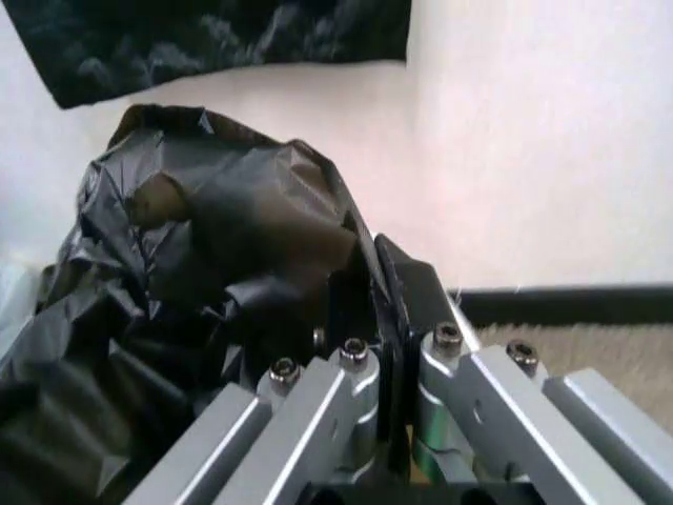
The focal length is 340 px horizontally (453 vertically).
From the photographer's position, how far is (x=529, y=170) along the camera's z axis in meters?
0.362

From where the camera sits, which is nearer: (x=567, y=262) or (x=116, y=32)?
(x=116, y=32)

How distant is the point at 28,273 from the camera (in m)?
0.518

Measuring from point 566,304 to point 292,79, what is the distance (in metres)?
0.401

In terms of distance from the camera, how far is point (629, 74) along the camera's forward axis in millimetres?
306

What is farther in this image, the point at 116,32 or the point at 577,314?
the point at 577,314

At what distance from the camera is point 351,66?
1.078 ft

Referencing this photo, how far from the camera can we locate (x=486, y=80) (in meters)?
0.323

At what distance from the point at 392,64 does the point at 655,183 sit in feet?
0.959

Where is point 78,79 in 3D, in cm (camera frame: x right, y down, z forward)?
(-22.4, -11.5, 29.8)

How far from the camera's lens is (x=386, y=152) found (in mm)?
370

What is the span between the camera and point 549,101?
0.326m

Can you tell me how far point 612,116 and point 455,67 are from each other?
15.6 centimetres

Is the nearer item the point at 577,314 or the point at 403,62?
the point at 403,62

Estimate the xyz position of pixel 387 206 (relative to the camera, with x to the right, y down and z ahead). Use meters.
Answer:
(0.064, -0.042, 0.404)

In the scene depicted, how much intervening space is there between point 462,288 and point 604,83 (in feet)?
0.729

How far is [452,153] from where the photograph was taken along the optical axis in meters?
0.362

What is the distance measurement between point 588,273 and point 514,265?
89mm

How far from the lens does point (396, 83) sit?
0.332 meters

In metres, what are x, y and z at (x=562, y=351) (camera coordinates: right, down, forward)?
(0.315, 0.101, 0.465)

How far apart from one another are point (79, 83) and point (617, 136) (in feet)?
1.664
